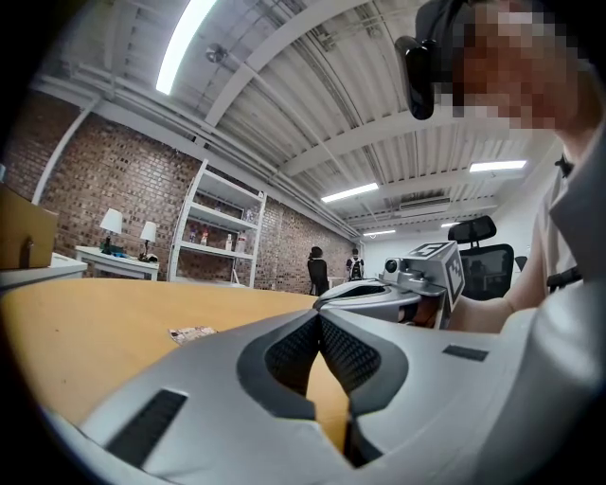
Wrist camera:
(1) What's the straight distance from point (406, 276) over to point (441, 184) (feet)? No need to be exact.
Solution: 12
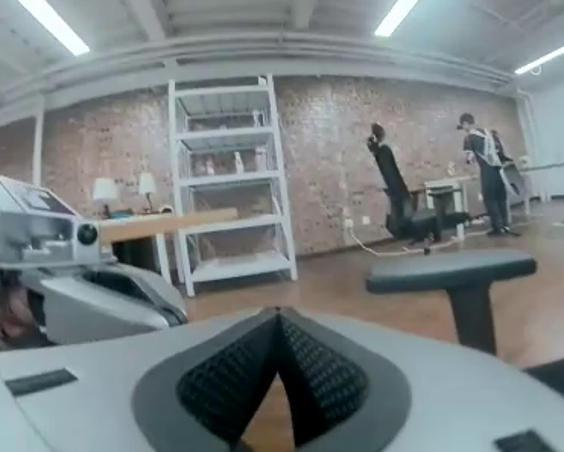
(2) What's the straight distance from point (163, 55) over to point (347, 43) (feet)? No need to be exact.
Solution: 7
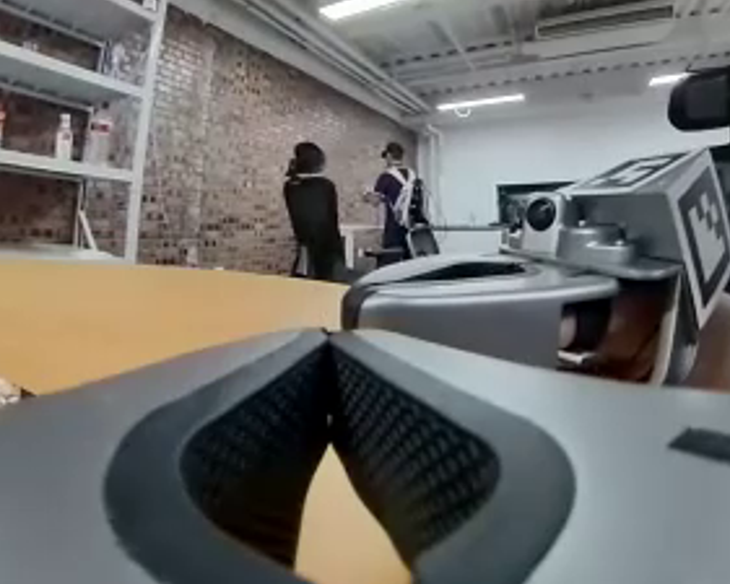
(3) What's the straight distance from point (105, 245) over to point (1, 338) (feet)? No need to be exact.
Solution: 7
